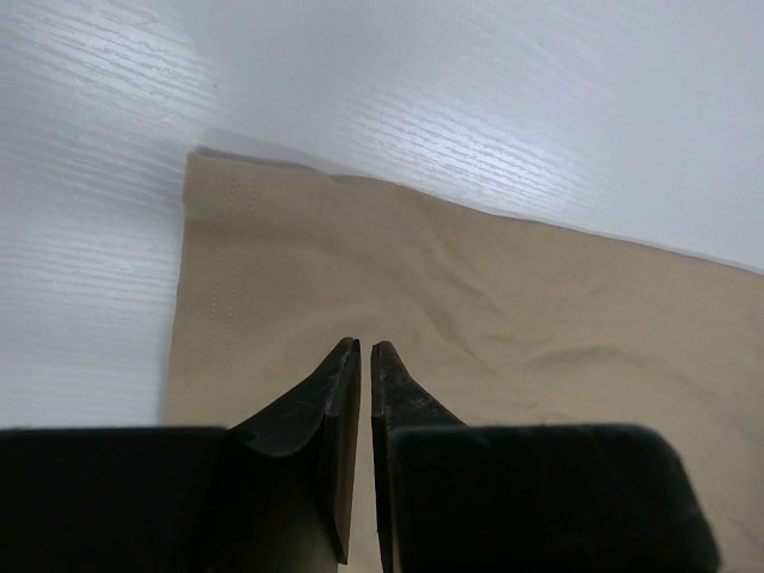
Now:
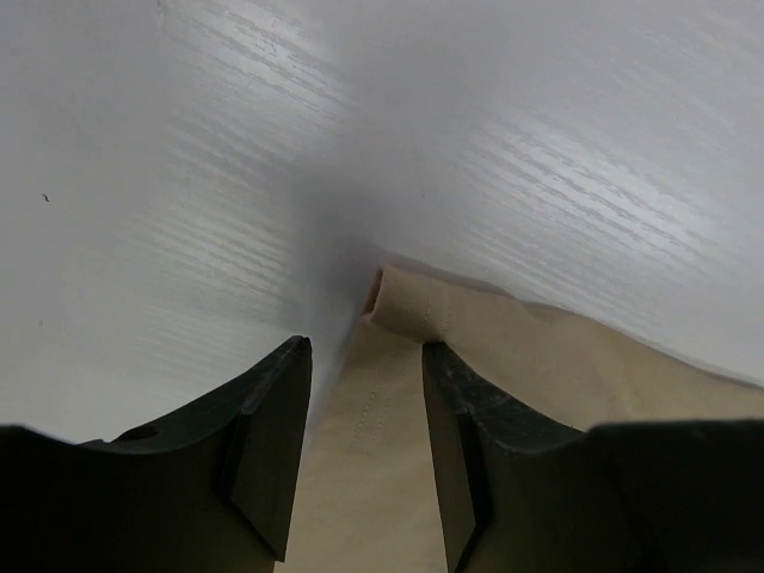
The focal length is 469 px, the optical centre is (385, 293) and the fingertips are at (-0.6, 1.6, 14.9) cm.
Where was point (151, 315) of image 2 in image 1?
out of view
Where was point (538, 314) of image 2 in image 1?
[343, 182]
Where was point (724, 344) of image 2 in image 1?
[503, 188]
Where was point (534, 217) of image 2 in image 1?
[325, 113]
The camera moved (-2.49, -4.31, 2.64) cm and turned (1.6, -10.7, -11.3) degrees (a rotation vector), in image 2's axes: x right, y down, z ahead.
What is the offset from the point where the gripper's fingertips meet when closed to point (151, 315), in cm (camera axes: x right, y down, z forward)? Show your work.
In image 1: out of view, so can't triangulate
Depth by eye ~ 15.4 cm
Right of the camera = (x - centre x) * depth / focal length = (151 - 385) * 15.4 / 469 = -7.7 cm
Down from the camera = (y - centre y) * depth / focal length = (315 - 293) * 15.4 / 469 = 0.7 cm
From the fingertips = (right, down, depth) - fingertips = (-7.7, 0.7, 15.4) - (-0.6, 1.6, 14.9) = (-7.1, -0.9, 0.5) cm
Between the fingers? no
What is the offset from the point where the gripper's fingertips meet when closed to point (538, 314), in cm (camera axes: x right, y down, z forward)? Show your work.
In image 1: (343, 182)
Lens distortion: small
With the camera's turn undone = (343, 182) rotated by (-1.6, 10.7, 11.3) degrees = (452, 198)
Parallax in y = 198 - 314 = -116 px
Pixels from centre = 198 - 293 = -95 px
Depth = (focal length * move down - pixels from centre * move ahead) / parallax = (469 * (-4.31) - (-95) * 2.64) / (-116) = (-2021.39 - (-250.8)) / (-116) = -1770.59 / (-116) = 15.3 cm
Right of the camera = (x - centre x) * depth / focal length = (538 - 385) * 15.3 / 469 = 5.0 cm
Down from the camera = (y - centre y) * depth / focal length = (314 - 293) * 15.3 / 469 = 0.7 cm
From the fingertips = (right, down, depth) - fingertips = (5.0, 0.7, 15.3) - (-0.6, 1.6, 14.9) = (5.6, -0.9, 0.4) cm
Between the fingers? no
